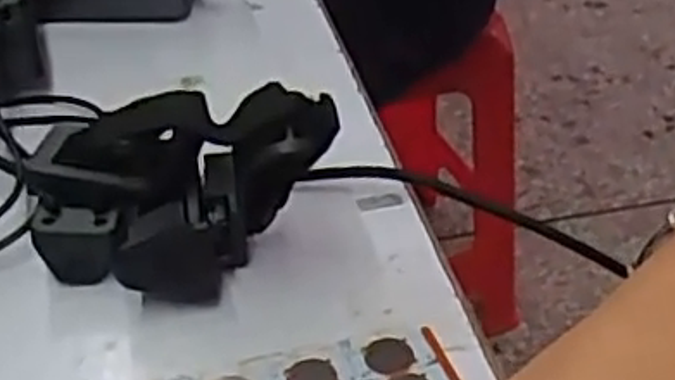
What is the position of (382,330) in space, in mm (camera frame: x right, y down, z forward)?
(17, 53, 386)

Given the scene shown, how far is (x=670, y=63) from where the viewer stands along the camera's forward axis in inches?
75.49

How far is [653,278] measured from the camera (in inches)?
11.49

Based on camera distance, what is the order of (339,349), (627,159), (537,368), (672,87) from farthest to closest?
1. (672,87)
2. (627,159)
3. (339,349)
4. (537,368)

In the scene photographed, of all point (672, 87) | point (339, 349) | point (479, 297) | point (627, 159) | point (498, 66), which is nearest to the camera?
point (339, 349)

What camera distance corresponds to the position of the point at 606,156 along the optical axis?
166.7 centimetres

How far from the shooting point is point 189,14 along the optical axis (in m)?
0.573

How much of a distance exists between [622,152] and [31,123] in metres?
1.332

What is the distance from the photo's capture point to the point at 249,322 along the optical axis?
0.393 m

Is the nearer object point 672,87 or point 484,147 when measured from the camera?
point 484,147

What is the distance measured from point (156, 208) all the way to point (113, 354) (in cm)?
5.7

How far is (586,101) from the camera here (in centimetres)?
177.8

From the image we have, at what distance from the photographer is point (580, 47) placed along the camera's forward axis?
1.948 metres

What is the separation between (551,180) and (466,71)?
0.545m

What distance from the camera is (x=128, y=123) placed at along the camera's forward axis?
38.9cm

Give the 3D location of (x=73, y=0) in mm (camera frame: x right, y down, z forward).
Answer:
(-146, -104, 566)

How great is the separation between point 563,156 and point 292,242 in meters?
1.288

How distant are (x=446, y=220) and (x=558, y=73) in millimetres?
445

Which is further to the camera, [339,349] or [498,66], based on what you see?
[498,66]

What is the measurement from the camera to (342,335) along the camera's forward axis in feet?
1.268

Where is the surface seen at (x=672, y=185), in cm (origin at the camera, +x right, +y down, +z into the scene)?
(54.3, -0.7, 163.6)

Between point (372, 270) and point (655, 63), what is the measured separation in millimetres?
1630
